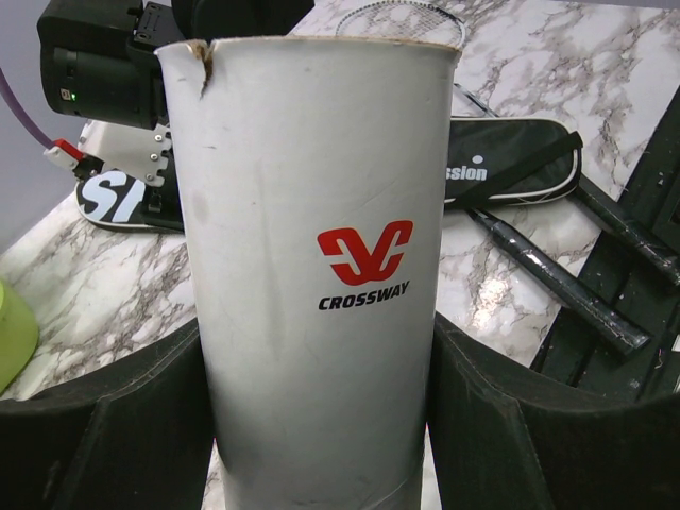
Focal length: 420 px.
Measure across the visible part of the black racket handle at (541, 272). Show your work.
True size ≈ 18.9 cm
Edges: (470, 216), (638, 348)
Size in the image = √((638 - 470)² + (348 - 216)²) = 214 px
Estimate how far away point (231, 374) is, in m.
0.09
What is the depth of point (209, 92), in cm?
7.4
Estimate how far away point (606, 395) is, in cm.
32.9
